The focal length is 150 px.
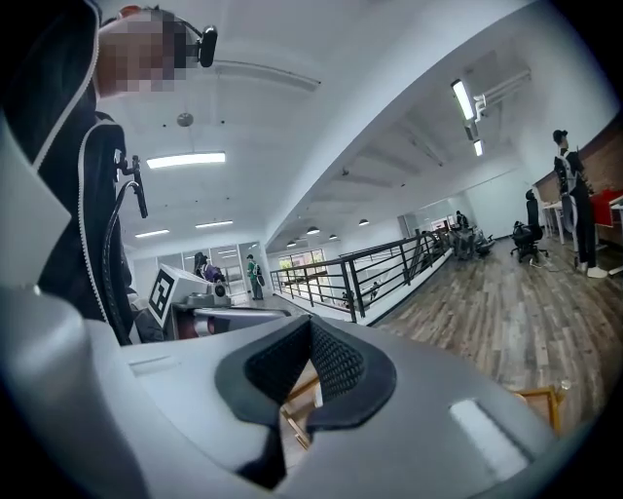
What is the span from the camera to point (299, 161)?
2.563m

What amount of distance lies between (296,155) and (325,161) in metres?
1.189

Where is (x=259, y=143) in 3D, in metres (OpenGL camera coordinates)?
(-1.082, 2.033, -2.595)

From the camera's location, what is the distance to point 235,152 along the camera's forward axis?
2639 mm

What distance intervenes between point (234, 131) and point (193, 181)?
6.479ft

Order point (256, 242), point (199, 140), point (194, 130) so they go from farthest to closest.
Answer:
point (256, 242) → point (199, 140) → point (194, 130)

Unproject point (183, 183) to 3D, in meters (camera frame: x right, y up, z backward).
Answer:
(-3.382, 1.545, -2.971)

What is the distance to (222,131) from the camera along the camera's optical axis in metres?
2.031

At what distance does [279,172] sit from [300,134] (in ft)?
4.450

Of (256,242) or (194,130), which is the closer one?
(194,130)

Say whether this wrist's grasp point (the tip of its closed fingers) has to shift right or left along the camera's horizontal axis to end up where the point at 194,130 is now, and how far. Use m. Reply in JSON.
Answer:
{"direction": "left", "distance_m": 2.055}

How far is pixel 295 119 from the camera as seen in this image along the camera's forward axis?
2207 millimetres

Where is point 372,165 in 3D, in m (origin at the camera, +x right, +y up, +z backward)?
(1.877, 2.397, -4.059)

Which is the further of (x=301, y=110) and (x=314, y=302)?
(x=314, y=302)

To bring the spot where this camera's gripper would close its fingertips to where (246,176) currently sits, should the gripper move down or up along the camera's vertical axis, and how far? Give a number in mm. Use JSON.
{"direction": "up", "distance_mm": 1813}

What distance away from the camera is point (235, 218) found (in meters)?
5.262

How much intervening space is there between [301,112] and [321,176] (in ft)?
4.565

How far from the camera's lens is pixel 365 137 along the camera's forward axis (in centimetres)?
128.5

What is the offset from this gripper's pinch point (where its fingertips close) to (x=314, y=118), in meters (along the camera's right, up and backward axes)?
(0.054, 1.997, -1.788)

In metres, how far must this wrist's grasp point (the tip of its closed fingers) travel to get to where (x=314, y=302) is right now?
3.091

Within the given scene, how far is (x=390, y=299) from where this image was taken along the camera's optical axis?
2.231m

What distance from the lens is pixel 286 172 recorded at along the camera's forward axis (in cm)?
321.0

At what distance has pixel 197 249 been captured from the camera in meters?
4.586

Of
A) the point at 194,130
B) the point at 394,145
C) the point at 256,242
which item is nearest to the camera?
the point at 194,130

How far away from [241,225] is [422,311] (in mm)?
5854

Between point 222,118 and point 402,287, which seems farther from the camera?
point 402,287

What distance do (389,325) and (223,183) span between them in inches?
190.06
